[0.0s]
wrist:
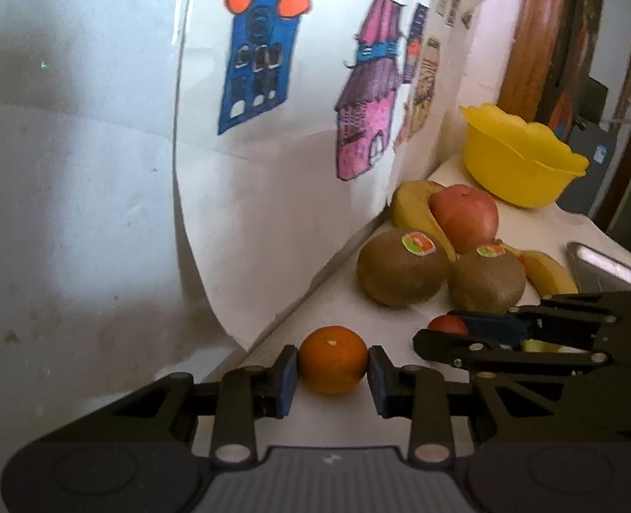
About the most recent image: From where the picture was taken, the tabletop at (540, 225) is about 396 millimeters away.
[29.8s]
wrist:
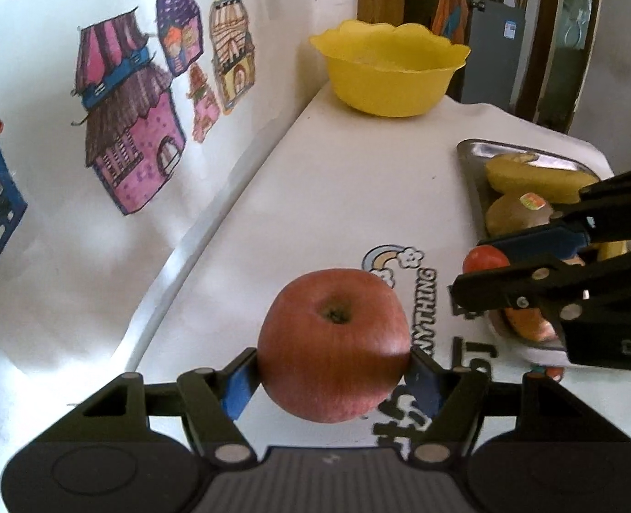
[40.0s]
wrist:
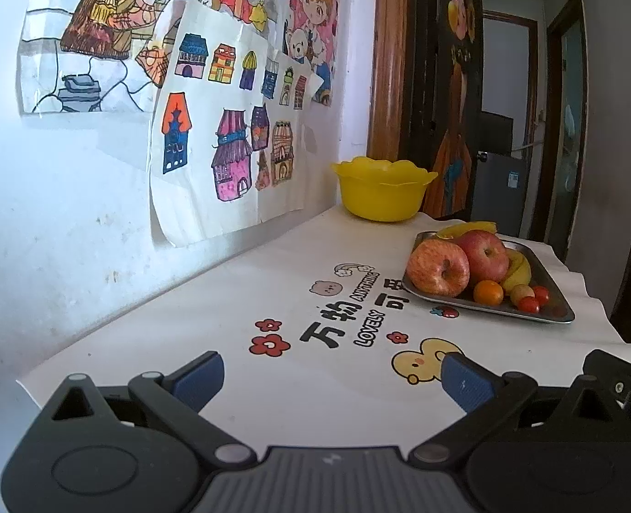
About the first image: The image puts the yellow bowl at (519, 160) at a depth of 367 millimeters.
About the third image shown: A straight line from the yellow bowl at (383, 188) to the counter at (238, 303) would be 382 millimeters long.
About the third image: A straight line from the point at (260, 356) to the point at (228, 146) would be 253 millimeters long.
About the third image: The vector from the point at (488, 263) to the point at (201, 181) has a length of 320 millimeters.
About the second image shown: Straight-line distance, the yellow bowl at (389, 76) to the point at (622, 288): 351 millimeters.
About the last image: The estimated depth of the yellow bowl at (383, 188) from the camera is 592 millimeters.
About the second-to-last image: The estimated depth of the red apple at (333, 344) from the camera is 120 millimeters.
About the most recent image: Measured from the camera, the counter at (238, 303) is 305 millimeters away.
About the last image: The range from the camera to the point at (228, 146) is 373 millimeters.
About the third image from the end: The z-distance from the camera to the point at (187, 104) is 85 millimeters.
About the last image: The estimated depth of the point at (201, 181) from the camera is 341 millimeters.
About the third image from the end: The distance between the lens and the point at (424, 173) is 436 millimeters.
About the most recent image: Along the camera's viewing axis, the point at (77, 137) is 192 millimeters out.
